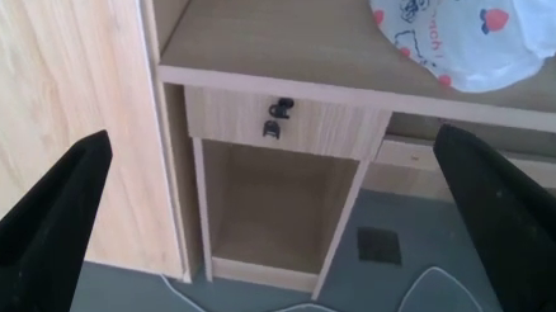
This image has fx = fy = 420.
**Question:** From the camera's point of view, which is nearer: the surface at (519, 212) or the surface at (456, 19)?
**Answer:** the surface at (519, 212)

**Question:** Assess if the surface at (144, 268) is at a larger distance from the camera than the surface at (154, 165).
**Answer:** yes

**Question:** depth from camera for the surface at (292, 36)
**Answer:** about 59.9 centimeters

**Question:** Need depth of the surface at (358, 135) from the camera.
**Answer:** about 60.8 centimeters

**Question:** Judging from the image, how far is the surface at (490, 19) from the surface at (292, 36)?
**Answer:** about 24.4 centimeters

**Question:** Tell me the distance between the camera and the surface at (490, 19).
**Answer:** about 46.3 centimeters

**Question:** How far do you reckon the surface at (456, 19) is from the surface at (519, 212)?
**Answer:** about 43.7 centimeters

